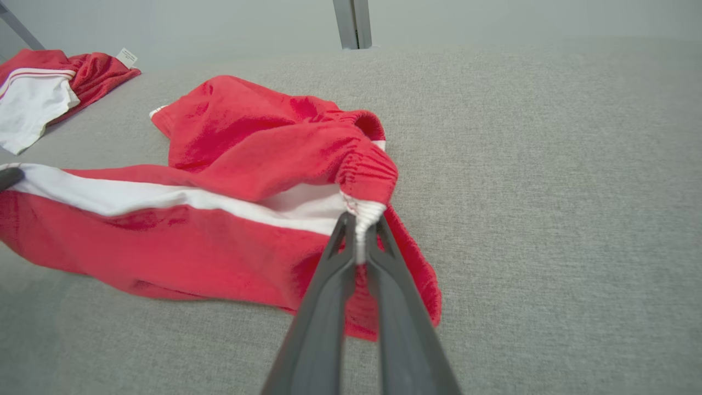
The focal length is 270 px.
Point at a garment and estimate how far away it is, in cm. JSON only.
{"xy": [208, 226], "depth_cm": 16.1}
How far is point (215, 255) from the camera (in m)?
0.169
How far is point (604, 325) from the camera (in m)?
0.141
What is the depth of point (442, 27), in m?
0.589
